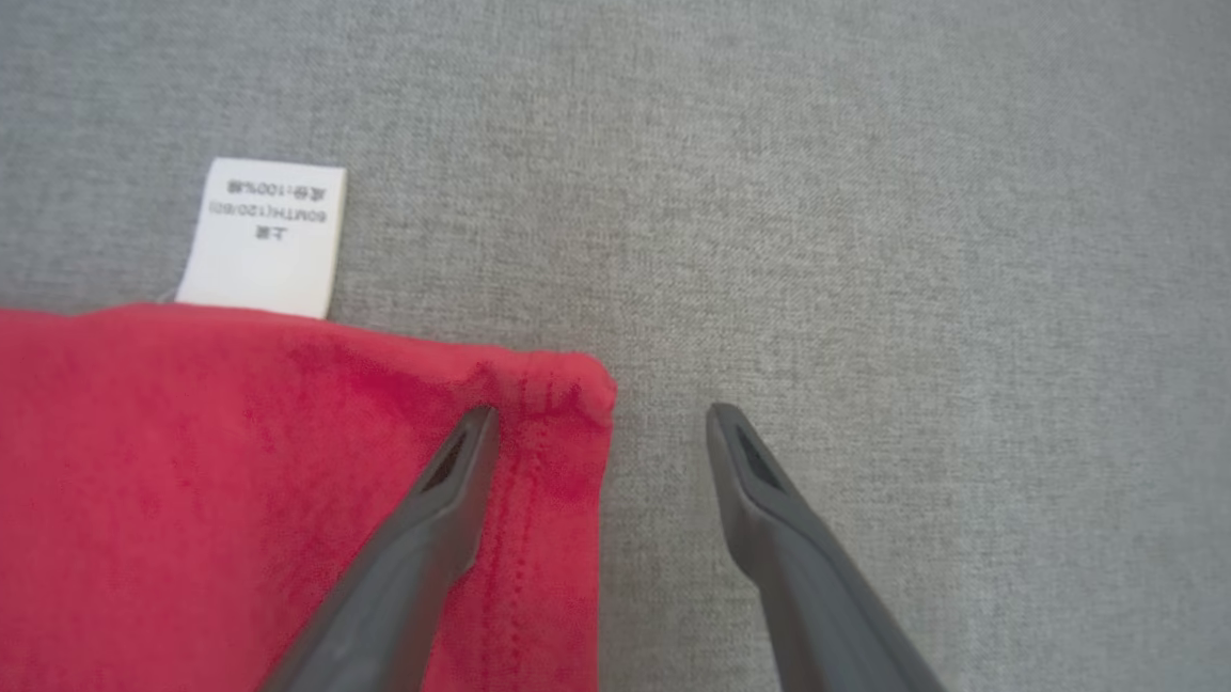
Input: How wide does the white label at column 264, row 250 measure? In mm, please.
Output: 27 millimeters.
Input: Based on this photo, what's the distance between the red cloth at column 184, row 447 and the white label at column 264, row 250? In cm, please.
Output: 4.1 centimeters.
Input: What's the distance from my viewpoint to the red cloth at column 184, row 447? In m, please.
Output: 0.098 meters.
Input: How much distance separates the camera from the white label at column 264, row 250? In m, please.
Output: 0.100 meters.
